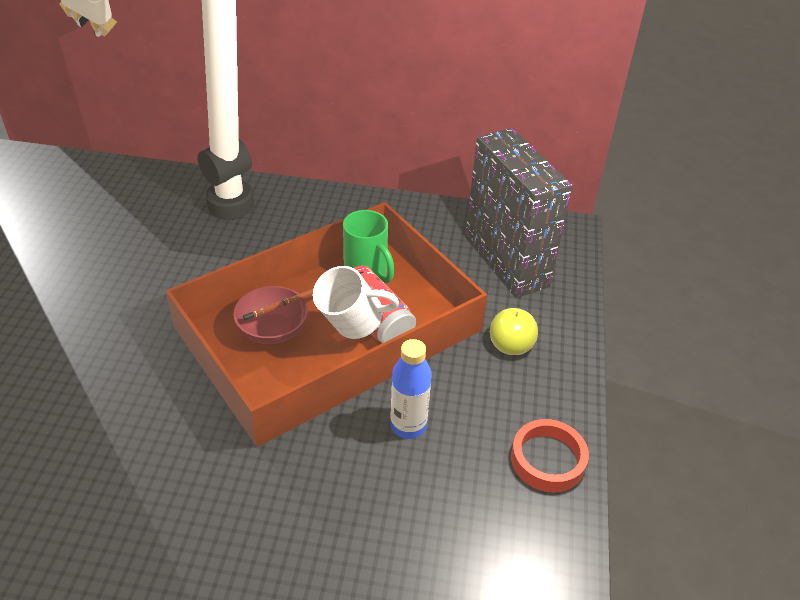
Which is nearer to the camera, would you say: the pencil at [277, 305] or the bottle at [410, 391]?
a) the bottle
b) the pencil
a
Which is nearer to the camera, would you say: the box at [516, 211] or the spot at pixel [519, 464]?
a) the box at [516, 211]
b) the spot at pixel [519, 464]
b
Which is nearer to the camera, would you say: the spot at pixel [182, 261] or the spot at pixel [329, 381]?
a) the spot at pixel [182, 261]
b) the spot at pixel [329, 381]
b
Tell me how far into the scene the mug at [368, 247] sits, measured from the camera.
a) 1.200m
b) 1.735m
a
